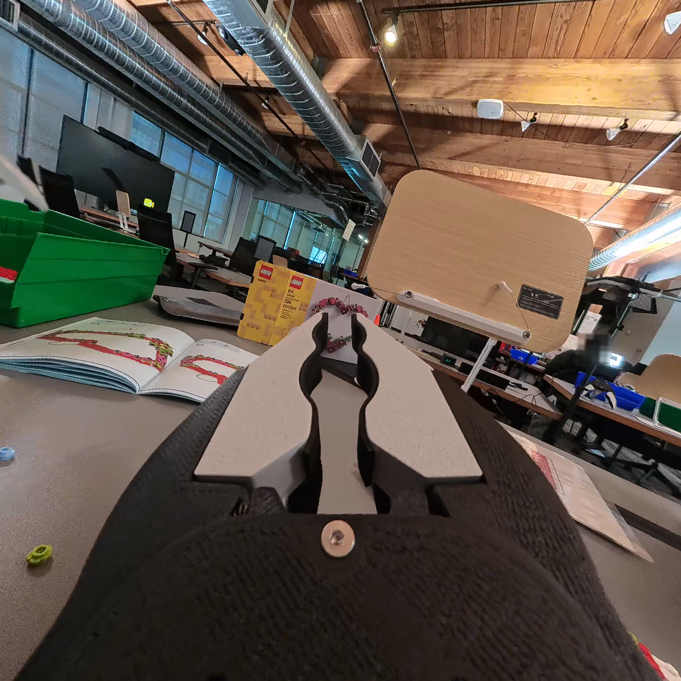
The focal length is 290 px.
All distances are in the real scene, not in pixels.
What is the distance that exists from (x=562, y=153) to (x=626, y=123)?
69.5 cm

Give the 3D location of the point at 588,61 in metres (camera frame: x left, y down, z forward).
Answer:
(-2.185, -2.450, 2.512)

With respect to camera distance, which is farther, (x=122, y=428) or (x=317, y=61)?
(x=317, y=61)

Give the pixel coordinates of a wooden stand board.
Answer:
[479,265]

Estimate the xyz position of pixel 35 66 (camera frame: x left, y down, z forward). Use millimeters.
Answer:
(4527, -4074, 4243)

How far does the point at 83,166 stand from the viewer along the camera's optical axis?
419.7 cm

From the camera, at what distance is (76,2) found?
119.76 inches

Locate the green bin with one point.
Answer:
(81, 272)

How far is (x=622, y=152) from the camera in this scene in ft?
10.987

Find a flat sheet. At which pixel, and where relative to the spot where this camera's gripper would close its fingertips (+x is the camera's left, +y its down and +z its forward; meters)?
(575,490), offset (-0.298, 0.204, 0.210)

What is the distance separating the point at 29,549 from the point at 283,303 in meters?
0.412

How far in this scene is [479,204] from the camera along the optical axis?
480 millimetres

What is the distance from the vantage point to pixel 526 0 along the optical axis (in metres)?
2.162

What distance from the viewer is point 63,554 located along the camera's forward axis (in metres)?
0.129

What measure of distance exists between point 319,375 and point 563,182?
6013 mm

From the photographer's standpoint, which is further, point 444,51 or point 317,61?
point 317,61

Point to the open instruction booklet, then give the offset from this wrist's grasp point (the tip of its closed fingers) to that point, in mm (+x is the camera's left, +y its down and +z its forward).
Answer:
[110, 353], offset (221, 26, 122)

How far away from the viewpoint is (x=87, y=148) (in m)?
4.185

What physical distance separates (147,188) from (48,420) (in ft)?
20.099

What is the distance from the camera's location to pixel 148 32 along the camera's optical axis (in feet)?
11.019

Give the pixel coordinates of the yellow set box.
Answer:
(272,305)

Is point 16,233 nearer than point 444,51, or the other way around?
point 16,233
